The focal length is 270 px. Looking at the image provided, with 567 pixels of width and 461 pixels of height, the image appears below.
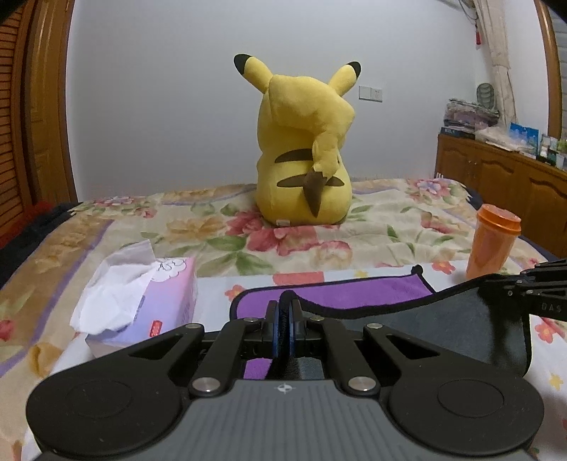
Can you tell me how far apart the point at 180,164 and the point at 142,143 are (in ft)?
0.932

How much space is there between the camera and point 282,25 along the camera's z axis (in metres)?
1.125

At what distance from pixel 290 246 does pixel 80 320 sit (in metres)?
0.393

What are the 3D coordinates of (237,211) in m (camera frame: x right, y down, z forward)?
(-0.128, -0.090, 0.670)

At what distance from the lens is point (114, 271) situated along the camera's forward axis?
24.6cm

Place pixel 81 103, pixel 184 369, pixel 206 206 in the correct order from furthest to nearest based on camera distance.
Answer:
pixel 81 103
pixel 206 206
pixel 184 369

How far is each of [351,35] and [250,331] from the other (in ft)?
5.790

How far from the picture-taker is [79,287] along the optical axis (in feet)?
1.096

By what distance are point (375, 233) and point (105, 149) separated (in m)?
1.595

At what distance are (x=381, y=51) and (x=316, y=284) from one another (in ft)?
5.470

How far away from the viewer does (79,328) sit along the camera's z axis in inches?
6.73

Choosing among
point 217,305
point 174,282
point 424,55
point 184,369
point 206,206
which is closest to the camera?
point 184,369

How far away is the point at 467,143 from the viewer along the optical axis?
4.227 feet

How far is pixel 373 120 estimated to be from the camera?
148.1 cm

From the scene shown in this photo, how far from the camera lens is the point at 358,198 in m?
0.765

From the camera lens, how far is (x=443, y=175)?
159.7cm

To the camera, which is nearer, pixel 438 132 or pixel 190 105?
pixel 190 105

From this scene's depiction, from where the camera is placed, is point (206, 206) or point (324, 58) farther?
point (324, 58)

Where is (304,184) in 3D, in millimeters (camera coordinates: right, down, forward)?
(36, -124, 525)

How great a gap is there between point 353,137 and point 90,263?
1.543 m

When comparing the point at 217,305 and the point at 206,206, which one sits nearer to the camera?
the point at 217,305

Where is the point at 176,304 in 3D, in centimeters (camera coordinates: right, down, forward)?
(-10.9, 5.7, 24.0)

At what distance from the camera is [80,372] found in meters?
0.051
